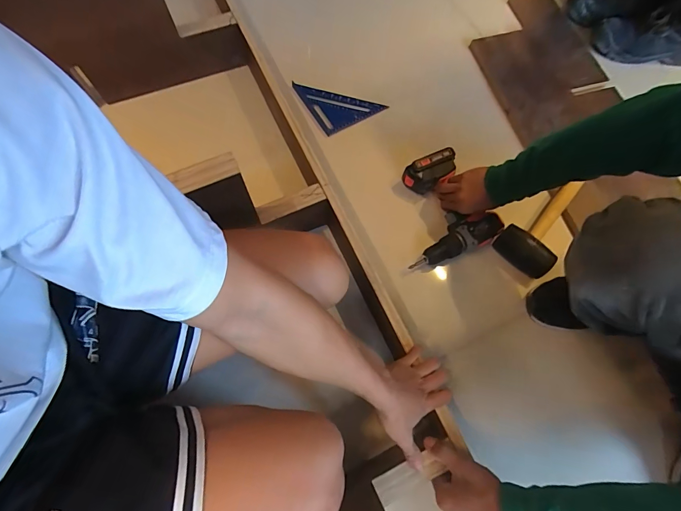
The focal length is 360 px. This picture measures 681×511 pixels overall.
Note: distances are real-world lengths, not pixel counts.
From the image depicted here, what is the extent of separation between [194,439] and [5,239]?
0.263 meters

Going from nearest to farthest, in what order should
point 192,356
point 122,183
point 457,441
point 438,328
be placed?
point 122,183
point 192,356
point 457,441
point 438,328

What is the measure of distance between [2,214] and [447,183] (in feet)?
2.250

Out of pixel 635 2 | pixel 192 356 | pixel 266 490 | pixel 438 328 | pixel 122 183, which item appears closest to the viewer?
pixel 122 183

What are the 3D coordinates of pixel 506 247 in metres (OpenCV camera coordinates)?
(0.348, -0.017, 0.753)

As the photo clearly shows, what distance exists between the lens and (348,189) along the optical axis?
2.819 feet

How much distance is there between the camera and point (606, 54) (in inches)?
36.50

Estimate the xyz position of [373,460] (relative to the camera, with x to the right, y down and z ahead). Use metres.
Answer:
(0.059, 0.364, 0.639)

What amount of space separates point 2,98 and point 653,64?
4.251 feet

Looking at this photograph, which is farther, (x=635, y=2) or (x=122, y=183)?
(x=635, y=2)

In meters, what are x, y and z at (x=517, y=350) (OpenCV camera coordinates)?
(0.356, 0.192, 0.724)

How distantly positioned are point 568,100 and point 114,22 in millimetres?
1064

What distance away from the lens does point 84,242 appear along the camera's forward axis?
214 millimetres

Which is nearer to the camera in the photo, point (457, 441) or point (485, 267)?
point (457, 441)

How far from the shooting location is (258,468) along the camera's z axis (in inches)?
13.67

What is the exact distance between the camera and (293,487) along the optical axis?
0.340 m

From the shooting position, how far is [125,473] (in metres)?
0.324

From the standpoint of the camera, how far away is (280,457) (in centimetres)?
35.5

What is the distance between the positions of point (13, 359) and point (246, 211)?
1.092 feet

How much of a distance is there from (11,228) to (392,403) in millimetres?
440

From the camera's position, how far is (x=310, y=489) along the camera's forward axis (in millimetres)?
344

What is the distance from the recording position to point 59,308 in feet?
1.246

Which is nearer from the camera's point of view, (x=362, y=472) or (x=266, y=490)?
(x=266, y=490)
